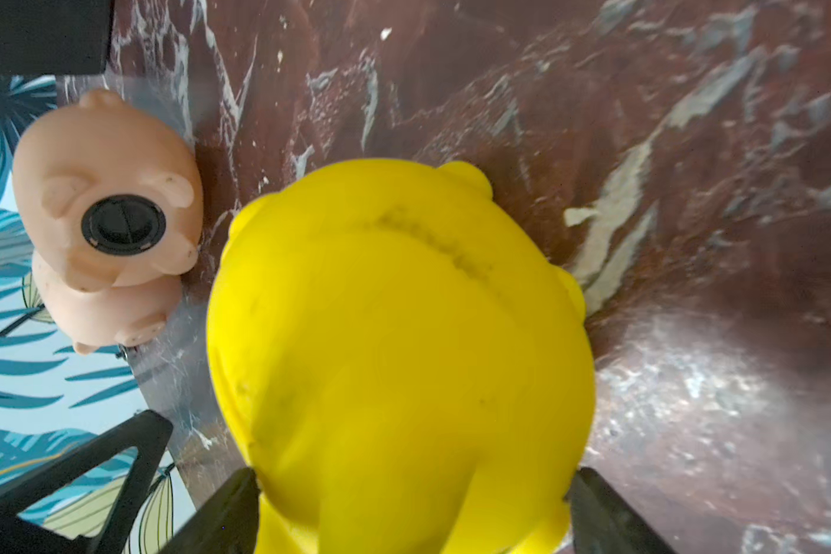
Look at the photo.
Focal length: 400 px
three-part fingertip move to the paler pink piggy bank near column 103, row 174 = Left: 17.9 centimeters, up: 2.7 centimeters and forward: 16.2 centimeters
